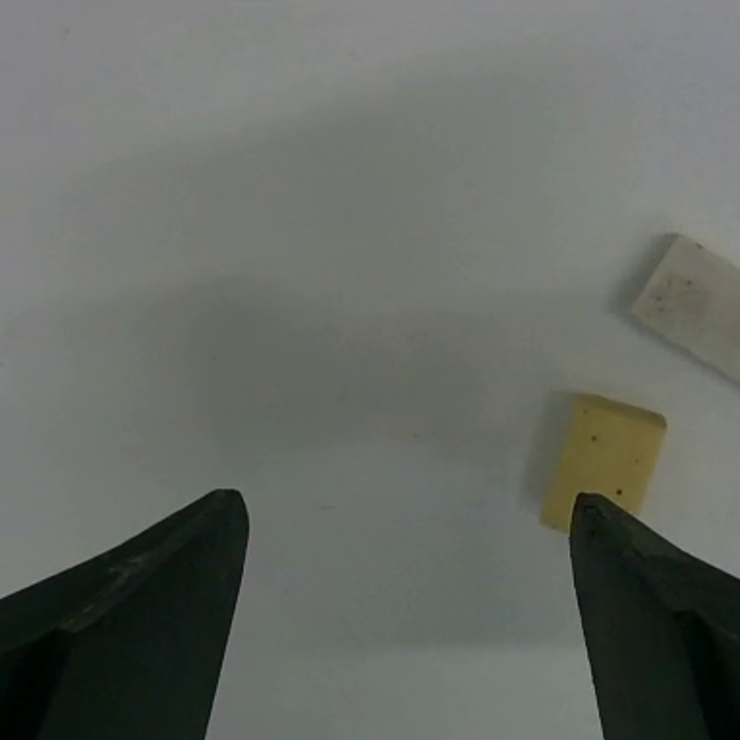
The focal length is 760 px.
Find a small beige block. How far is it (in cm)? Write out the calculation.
Pixel: (615, 437)
Edge pixels: (564, 457), (648, 484)
Size in pixels = sqrt((648 - 564)**2 + (484 - 457)**2) = 88 px
Actual size ~ 2.0 cm
Distance from the camera = focal length * actual size / size in pixels = 760 * 2.0 / 88 = 17.3 cm
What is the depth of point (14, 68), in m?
0.203
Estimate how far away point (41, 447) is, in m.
0.235
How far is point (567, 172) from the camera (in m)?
0.171
